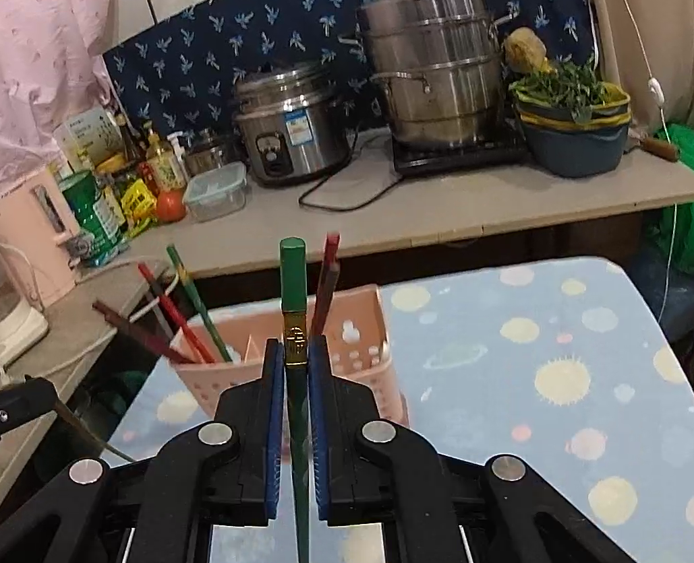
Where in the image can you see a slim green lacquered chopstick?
(297, 403)

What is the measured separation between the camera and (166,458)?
6.7cm

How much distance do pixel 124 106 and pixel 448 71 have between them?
1049mm

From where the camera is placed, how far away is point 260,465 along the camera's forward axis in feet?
0.242

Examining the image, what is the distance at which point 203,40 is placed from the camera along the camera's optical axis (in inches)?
39.71

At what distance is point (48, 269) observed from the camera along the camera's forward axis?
66.6 cm

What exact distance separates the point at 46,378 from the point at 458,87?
2.803 feet

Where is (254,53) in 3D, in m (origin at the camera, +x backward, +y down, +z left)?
(-1.033, -0.643, 0.249)

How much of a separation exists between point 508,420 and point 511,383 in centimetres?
4.9

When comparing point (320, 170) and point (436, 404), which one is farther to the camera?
point (320, 170)

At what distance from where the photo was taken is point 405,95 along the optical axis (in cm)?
74.6

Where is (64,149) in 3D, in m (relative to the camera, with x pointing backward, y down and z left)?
(-0.957, -0.373, 0.806)

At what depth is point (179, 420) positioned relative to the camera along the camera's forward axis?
0.476 m

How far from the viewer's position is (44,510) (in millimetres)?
48

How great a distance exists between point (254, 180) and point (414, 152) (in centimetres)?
45.7

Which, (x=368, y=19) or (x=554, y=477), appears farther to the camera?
(x=368, y=19)

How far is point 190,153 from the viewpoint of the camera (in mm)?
1089

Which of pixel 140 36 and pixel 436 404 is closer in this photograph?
pixel 436 404
